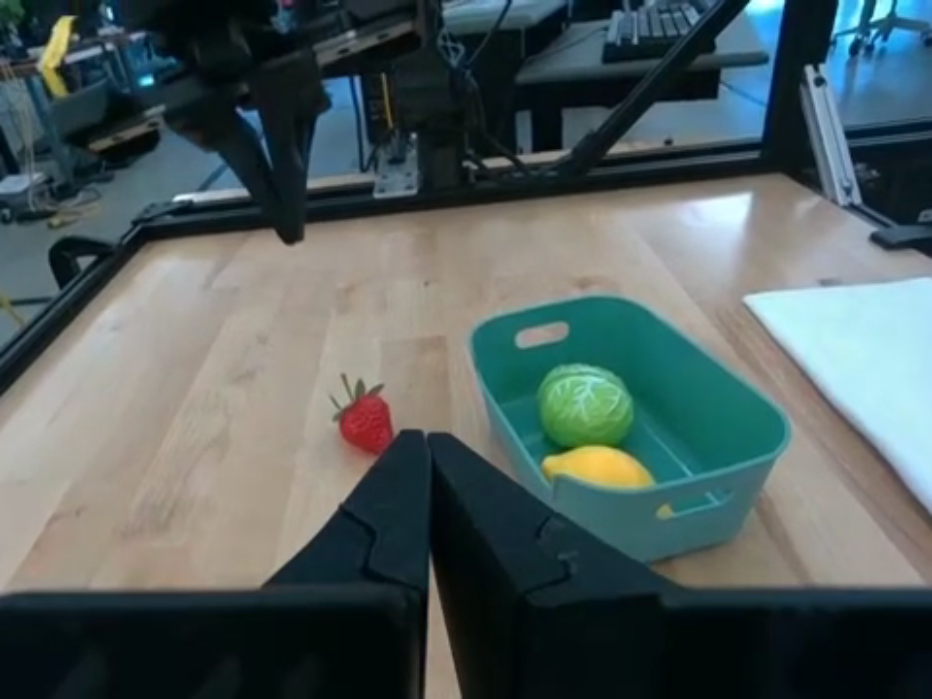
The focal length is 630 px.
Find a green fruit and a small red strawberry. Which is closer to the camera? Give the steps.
Green fruit: pixel (583, 397), depth ≈ 32.4 cm
Small red strawberry: pixel (362, 418), depth ≈ 36.8 cm
Depths: 32.4 < 36.8
Closer to the camera: green fruit
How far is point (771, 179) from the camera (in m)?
0.656
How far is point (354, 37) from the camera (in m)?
0.293
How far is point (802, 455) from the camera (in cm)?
32.3
